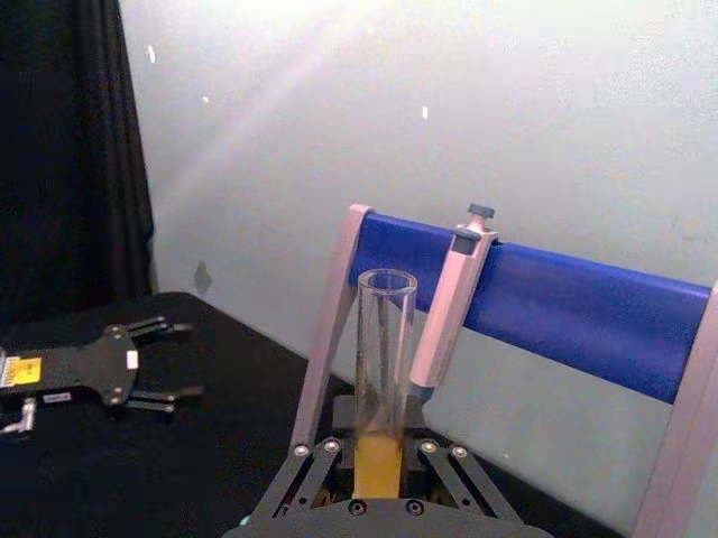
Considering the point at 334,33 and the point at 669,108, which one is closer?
the point at 669,108

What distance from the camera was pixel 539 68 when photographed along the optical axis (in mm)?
378

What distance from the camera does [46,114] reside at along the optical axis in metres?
0.82

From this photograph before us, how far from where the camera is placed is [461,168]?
0.45 metres

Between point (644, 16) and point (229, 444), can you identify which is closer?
point (644, 16)

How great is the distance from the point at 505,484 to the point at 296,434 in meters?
0.22

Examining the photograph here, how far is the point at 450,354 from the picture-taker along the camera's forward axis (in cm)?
32.3

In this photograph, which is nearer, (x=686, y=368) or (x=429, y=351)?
(x=686, y=368)

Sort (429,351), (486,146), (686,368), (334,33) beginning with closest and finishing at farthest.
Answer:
(686,368) < (429,351) < (486,146) < (334,33)

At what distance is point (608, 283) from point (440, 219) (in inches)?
8.88

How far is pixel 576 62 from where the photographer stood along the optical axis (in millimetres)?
357

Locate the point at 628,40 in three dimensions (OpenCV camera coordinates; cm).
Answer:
(20.6, -17.3, 33.1)

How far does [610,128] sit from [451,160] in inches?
5.80

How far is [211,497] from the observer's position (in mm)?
416

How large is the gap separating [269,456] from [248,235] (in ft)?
1.22

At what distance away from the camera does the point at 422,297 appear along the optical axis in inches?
14.02

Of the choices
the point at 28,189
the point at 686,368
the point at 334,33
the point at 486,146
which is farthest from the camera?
the point at 28,189

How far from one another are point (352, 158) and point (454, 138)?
0.14 m

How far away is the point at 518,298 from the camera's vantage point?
0.30m

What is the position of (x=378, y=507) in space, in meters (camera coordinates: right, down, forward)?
(0.005, 0.055, 0.101)

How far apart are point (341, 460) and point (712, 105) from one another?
0.35 metres

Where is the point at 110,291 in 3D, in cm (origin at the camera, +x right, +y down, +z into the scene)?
(-53.8, 5.0, 96.1)

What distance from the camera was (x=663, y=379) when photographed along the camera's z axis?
0.810ft
